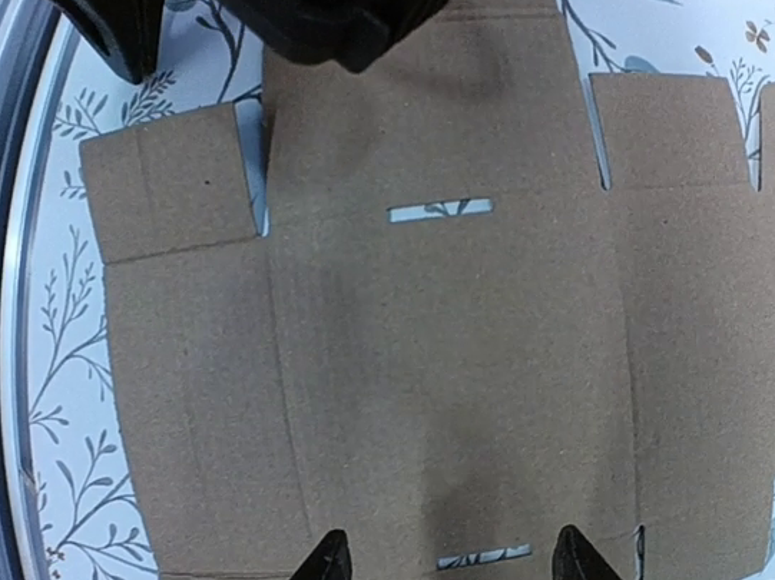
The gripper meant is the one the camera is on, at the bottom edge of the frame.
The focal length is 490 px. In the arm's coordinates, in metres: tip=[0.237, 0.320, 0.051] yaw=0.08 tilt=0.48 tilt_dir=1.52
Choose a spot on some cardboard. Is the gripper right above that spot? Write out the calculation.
Cardboard: at (608, 363)
Spot straight below the gripper: (441, 487)
Error right in the image ≈ 0.051 m
Error up in the image ≈ 0.034 m
Image right, in the arm's axes = (cos(yaw), sin(yaw)) = (cos(0.08), sin(0.08)) = (0.997, 0.080)
Image up, in the arm's axes = (-sin(yaw), cos(yaw)) = (-0.080, 0.997)
Move = error right × image right + error up × image up = 0.051 × (0.997, 0.080) + 0.034 × (-0.080, 0.997) = (0.048, 0.038) m
Goal = tip + move = (0.237, 0.320) + (0.048, 0.038) = (0.285, 0.358) m
Distance to move = √(0.048² + 0.038²) = 0.061 m
Lined up (within 0.02 m)? 0.061 ≥ 0.02, so no
